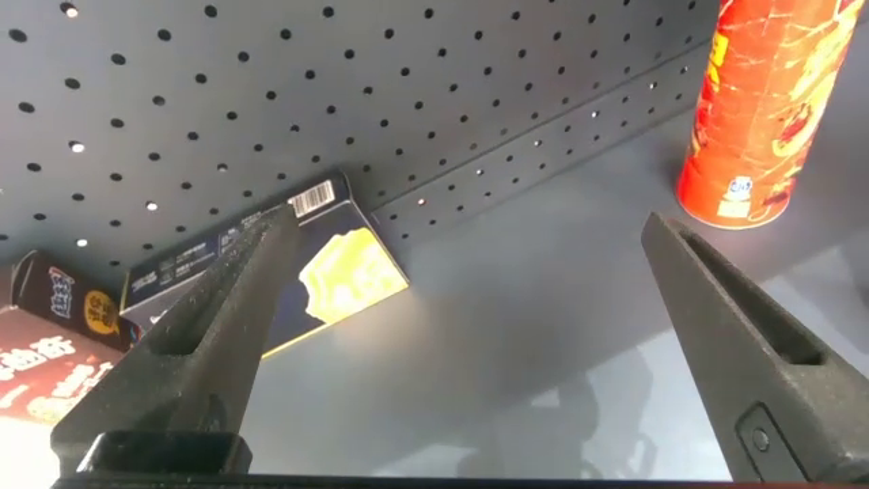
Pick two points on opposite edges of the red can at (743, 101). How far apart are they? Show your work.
Real span ≈ 6.4 cm
Opposite edges: (700, 91), (820, 121)
Span in the image = sqrt((820 - 700)^2 + (121 - 91)^2) = 124 px
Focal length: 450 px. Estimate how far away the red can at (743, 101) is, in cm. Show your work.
Depth = focal length * real span / span in the image = 450 * 6.4 / 124 = 23.2 cm
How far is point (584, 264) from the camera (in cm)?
31.1
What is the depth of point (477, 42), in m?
0.266
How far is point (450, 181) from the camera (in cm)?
33.1
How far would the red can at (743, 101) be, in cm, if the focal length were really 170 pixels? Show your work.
Depth = focal length * real span / span in the image = 170 * 6.4 / 124 = 8.8 cm
